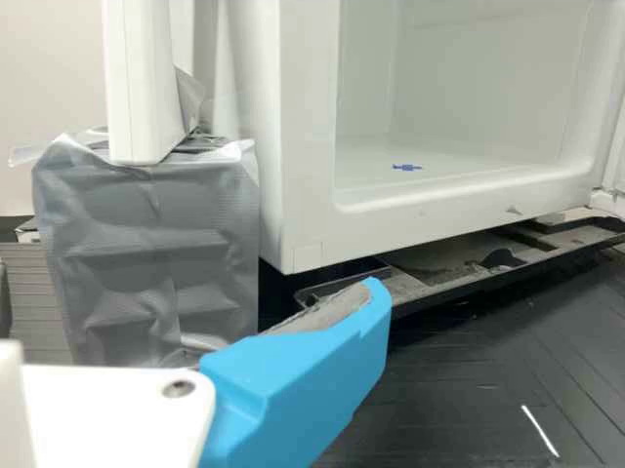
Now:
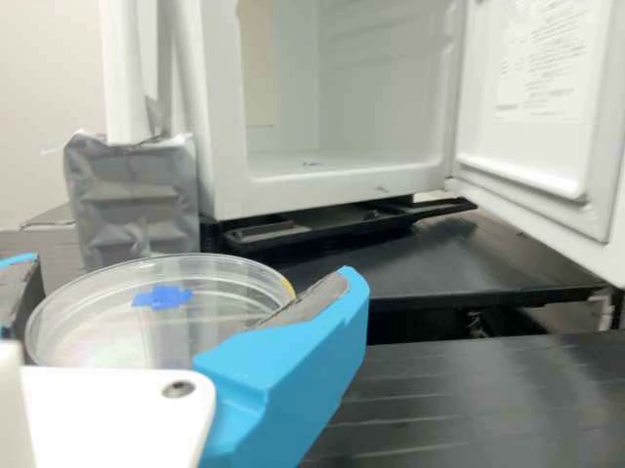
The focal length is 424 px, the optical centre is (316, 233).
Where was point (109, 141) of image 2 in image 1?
[113, 158]
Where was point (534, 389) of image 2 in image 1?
out of view
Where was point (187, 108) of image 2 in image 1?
[240, 91]
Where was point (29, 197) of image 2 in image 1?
hidden
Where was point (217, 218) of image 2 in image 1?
[285, 272]
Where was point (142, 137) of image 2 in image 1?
[168, 146]
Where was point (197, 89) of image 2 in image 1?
[262, 60]
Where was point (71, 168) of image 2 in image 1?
[47, 203]
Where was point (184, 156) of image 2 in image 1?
[239, 180]
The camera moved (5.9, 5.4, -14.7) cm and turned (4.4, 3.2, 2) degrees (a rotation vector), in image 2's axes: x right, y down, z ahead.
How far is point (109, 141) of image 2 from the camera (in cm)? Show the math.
Same point in image 1: (113, 158)
Lens distortion: small
With the camera's turn undone = (113, 158) rotated by (-4.4, -3.2, -2) degrees = (83, 197)
Parallax in y = 197 - 141 = 56 px
Pixels from centre = 197 - 233 = -36 px
Depth = (focal length * move down - pixels from centre * move ahead) / parallax = (424 * 5.4 - (-36) * (-14.7)) / 56 = (2289.6 - 529.2) / 56 = 1760.4 / 56 = 31.4 cm
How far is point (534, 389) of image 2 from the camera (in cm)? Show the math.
Same point in image 1: out of view, so can't triangulate
Depth by eye ≈ 20.6 cm
